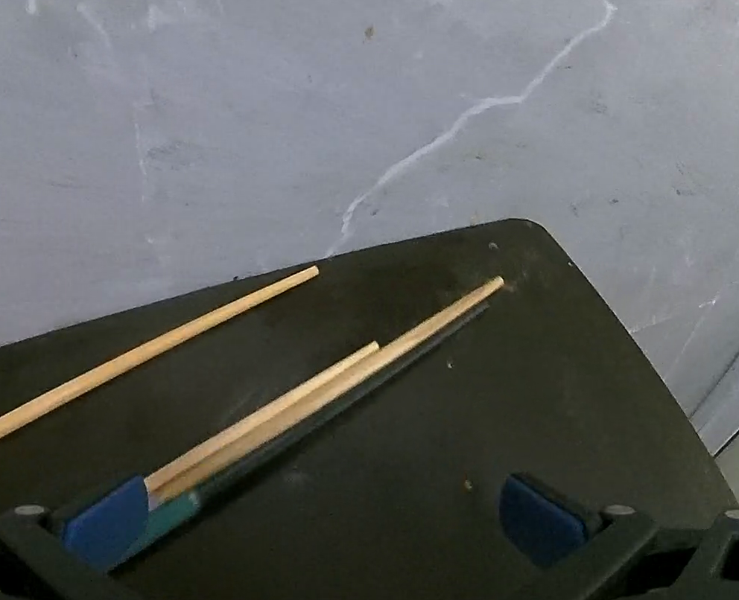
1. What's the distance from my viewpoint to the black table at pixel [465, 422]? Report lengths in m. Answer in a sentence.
Relative to the camera, the black table at pixel [465, 422] sits at a depth of 0.178 metres.
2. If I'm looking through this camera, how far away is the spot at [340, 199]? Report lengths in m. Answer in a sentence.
In this image, the depth of the spot at [340, 199] is roughly 0.195 metres.
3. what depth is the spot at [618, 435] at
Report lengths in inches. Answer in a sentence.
From where the picture was taken, the spot at [618, 435] is about 6.8 inches away.
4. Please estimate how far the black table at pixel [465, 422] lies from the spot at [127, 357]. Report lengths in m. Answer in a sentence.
The direct distance between the black table at pixel [465, 422] and the spot at [127, 357] works out to 0.124 metres.
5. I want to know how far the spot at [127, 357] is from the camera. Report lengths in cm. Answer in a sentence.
From where the picture was taken, the spot at [127, 357] is about 18.8 centimetres away.
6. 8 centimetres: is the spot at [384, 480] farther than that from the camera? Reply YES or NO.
YES.
